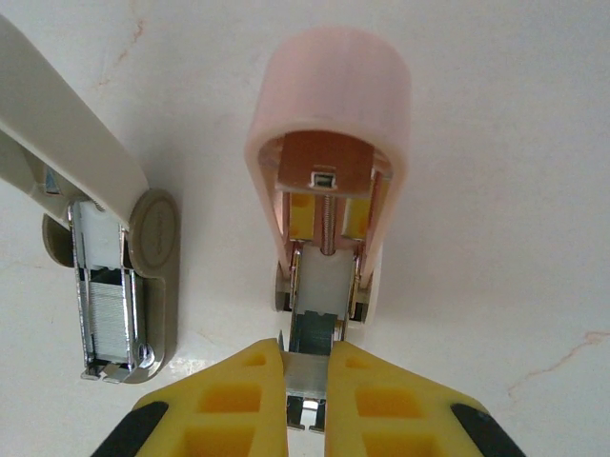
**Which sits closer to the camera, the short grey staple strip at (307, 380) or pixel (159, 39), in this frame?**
The short grey staple strip at (307, 380) is nearer.

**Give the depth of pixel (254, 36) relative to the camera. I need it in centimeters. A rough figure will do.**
Depth: 11 centimetres.

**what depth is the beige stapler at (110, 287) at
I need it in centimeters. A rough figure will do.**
About 11 centimetres from the camera.

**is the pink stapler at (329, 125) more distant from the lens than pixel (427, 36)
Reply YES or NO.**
NO

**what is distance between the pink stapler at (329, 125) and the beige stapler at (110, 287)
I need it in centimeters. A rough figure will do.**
9 centimetres or so.

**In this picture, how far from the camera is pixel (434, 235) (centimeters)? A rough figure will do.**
Pixel (434, 235) sits about 11 centimetres away.

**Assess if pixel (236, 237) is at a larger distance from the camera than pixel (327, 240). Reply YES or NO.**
YES

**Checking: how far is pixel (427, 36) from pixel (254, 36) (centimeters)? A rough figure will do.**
roughly 5 centimetres

